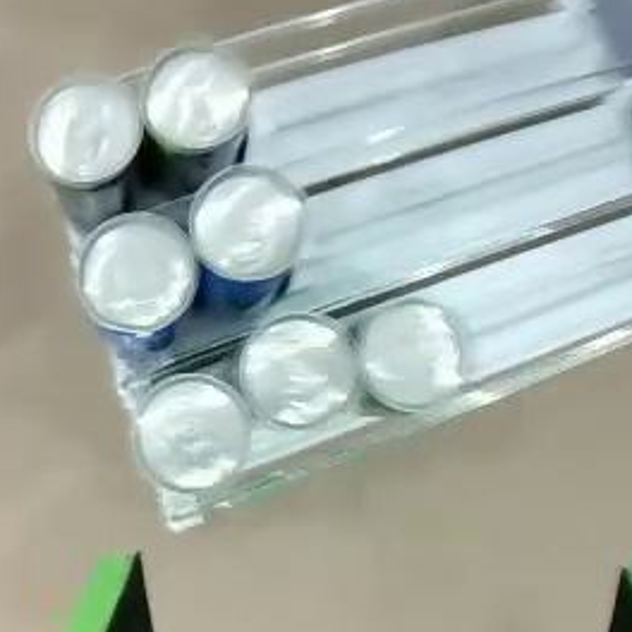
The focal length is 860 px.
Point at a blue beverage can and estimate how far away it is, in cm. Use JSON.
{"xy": [247, 209], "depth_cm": 36.6}
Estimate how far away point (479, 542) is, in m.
0.519
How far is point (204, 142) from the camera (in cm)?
38.1
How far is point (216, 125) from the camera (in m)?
0.383
